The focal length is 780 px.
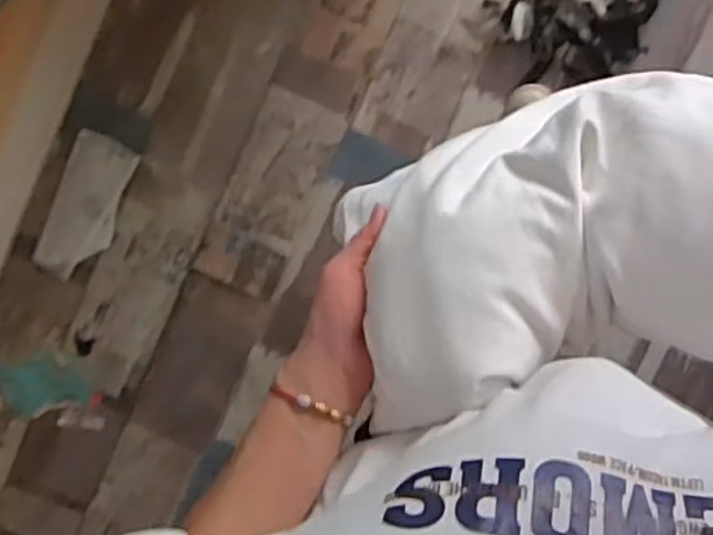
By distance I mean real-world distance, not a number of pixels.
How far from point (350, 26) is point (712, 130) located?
107.3 cm

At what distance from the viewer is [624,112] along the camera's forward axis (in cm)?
52.5

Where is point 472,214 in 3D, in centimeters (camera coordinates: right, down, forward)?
(7.7, -3.5, 51.1)

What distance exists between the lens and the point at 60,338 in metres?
1.620

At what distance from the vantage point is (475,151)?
1.887 ft

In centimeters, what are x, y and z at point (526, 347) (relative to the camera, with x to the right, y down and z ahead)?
(11.5, 5.4, 51.1)

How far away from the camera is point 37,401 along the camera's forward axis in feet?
5.336

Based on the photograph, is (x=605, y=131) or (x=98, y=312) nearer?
(x=605, y=131)

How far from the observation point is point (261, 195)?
1.526 m

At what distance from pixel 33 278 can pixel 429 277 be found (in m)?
1.289

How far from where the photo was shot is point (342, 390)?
519mm

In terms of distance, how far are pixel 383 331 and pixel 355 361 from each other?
0.107 ft

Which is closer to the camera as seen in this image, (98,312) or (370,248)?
(370,248)

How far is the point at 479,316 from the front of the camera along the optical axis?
0.492 m

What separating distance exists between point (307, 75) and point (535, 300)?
3.492 feet

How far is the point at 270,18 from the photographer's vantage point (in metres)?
1.502

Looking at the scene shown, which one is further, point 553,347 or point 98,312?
point 98,312

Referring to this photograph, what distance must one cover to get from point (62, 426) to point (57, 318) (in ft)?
0.686

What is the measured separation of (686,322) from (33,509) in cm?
147.9

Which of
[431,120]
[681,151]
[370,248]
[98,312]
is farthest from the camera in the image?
[98,312]

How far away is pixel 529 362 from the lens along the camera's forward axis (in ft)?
1.679

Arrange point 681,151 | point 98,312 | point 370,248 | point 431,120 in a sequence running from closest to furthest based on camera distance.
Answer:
point 681,151
point 370,248
point 431,120
point 98,312

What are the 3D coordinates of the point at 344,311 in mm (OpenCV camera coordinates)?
(-6, 29, 529)
